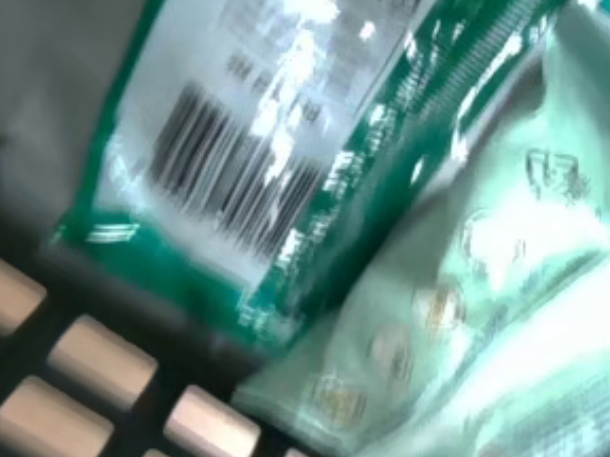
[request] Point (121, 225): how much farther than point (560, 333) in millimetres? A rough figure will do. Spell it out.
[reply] sixty-six millimetres
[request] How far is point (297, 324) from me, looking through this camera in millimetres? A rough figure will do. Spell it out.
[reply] one hundred ninety millimetres
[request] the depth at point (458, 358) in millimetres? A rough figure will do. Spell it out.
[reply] one hundred thirty-six millimetres
